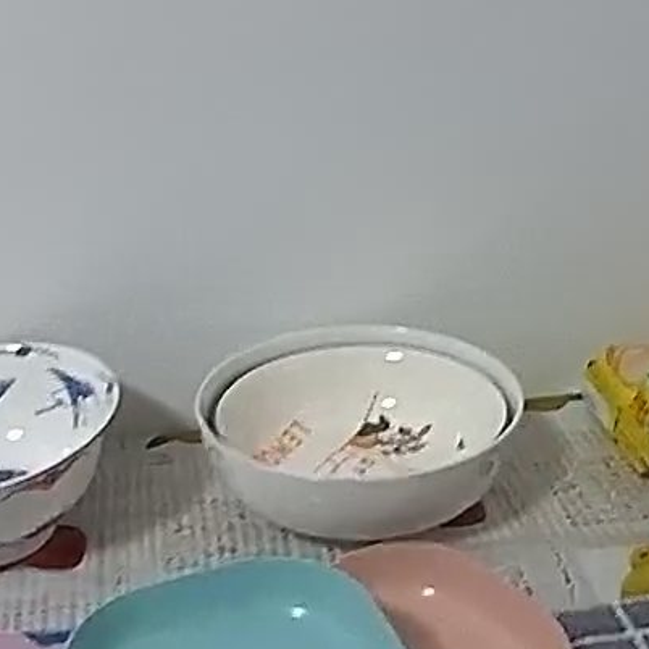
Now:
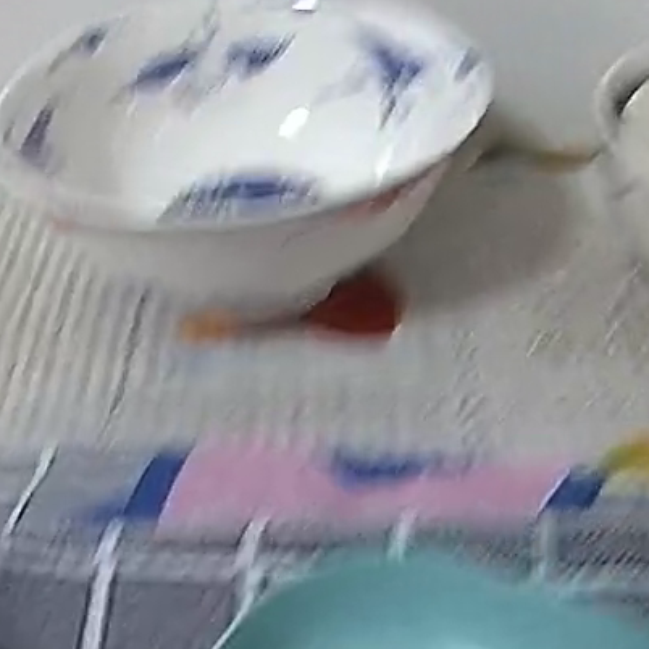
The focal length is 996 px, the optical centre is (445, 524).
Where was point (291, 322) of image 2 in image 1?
[21, 560]
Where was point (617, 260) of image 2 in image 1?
[230, 501]
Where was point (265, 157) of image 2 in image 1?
[0, 455]
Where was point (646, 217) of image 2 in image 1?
[219, 468]
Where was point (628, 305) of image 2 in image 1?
[236, 527]
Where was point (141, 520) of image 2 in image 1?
out of view
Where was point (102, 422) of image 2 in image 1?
out of view
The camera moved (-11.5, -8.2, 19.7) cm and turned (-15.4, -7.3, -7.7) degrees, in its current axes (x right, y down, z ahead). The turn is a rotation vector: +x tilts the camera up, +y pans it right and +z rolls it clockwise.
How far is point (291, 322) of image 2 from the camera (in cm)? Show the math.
Same point in image 1: (21, 560)
Lens distortion: too large to triangulate
Depth by eye ≈ 36.6 cm
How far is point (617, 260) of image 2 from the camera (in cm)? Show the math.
Same point in image 1: (230, 501)
Lens distortion: too large to triangulate
Depth by eye ≈ 40.3 cm
